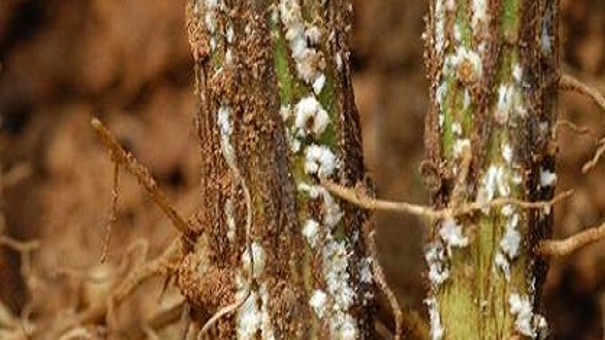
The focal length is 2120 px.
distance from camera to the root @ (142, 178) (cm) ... 20.6
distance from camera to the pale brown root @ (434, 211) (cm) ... 19.5
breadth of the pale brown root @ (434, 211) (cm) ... 0.1
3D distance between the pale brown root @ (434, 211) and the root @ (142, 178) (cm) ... 3.0
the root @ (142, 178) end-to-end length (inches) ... 0.6
